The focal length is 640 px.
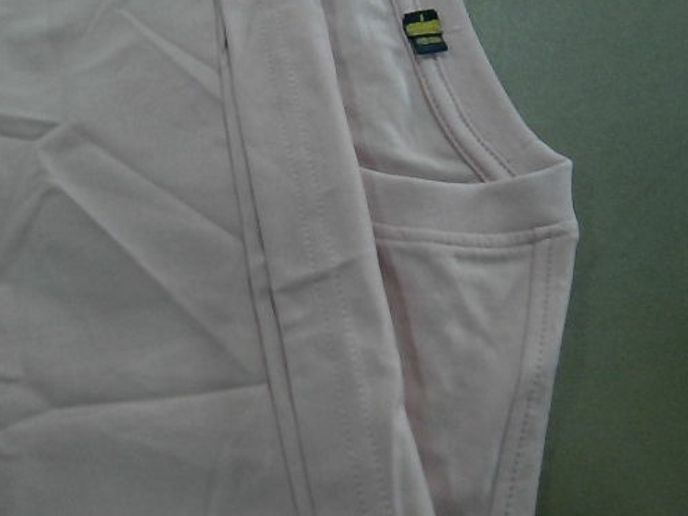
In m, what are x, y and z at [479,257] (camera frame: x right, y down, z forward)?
(0.040, 0.000, 0.190)

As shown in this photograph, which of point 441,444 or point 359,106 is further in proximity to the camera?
point 359,106

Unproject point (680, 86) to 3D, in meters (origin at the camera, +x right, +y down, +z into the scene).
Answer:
(0.110, -0.056, 0.206)

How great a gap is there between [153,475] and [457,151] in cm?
12.9

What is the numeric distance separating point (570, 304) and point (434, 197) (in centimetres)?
5.1

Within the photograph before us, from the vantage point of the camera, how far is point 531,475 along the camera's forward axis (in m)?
0.17

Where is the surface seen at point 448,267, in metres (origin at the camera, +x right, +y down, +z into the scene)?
(0.031, 0.003, 0.189)

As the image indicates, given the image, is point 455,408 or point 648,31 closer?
point 455,408

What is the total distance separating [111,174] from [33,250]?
3.3cm

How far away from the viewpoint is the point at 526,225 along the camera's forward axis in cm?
19.3

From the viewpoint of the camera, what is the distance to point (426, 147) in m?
0.20

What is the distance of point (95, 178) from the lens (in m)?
0.20

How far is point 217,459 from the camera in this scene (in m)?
0.18

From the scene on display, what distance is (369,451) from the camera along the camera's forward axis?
0.18 metres

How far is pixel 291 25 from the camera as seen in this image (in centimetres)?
21.1

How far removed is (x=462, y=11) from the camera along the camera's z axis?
215 millimetres

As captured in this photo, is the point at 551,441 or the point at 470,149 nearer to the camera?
the point at 551,441

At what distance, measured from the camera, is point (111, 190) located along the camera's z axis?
20.1 centimetres

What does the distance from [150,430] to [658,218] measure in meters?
0.16

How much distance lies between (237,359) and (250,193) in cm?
5.1

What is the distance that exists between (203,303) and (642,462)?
130mm
